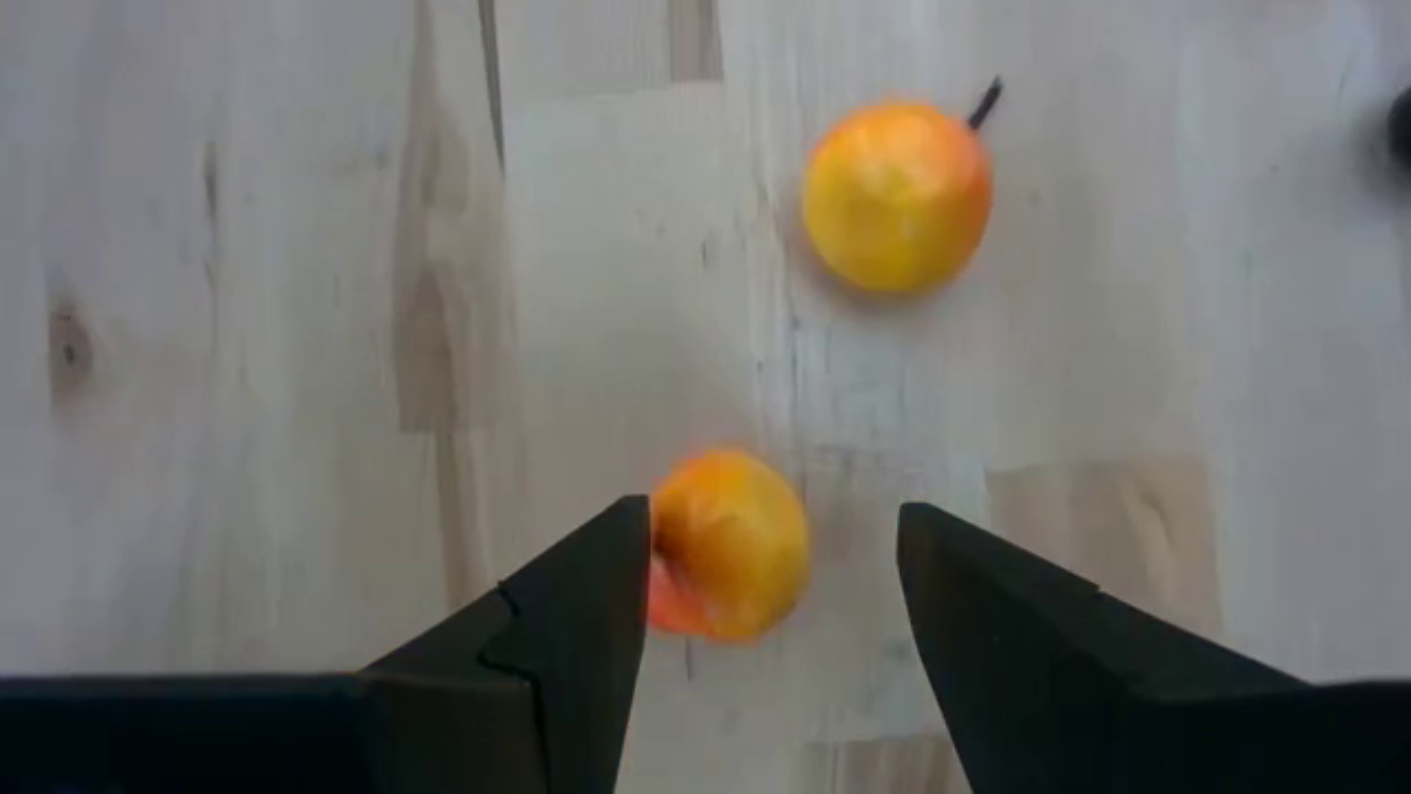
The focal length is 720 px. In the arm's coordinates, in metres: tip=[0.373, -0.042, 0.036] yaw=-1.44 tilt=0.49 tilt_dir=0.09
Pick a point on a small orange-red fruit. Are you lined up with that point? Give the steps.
Small orange-red fruit: pixel (728, 543)
Where the gripper would land: (776, 527)
Error right in the image ≈ -0.008 m
Error up in the image ≈ -0.003 m
Image right, in the arm's axes = (cos(yaw), sin(yaw)) = (cos(-1.44), sin(-1.44)) = (0.130, -0.991)
Image up, in the arm's axes = (-sin(yaw), cos(yaw)) = (0.991, 0.130)
Move = error right * image right + error up * image up = -0.008 * (0.130, -0.991) + (-0.003) * (0.991, 0.130) = (-0.004, 0.008) m
Target = tip + move = (0.373, -0.042) + (-0.004, 0.008) = (0.369, -0.034) m
Distance to move = sqrt((-0.004)^2 + 0.008^2) = 0.009 m
Lined up (within 0.02 m)? 0.009 < 0.02, so yes
